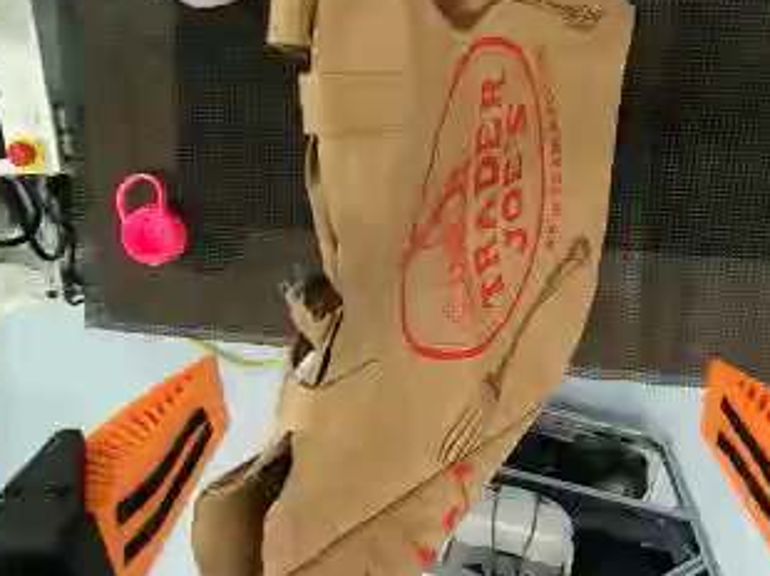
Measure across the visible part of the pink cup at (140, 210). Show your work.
Actual size ≈ 8.5 cm
Edge pixels: (124, 179), (166, 261)
Apparent size = √((166 - 124)² + (261 - 179)²) = 92 px
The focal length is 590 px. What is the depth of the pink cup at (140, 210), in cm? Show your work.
Distance from the camera = focal length × actual size / apparent size = 590 × 8.5 / 92 = 54.5 cm
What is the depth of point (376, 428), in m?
0.298
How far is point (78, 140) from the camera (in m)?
0.557
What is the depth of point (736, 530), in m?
1.250
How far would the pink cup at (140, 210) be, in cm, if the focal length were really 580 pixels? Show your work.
Distance from the camera = focal length × actual size / apparent size = 580 × 8.5 / 92 = 53.6 cm
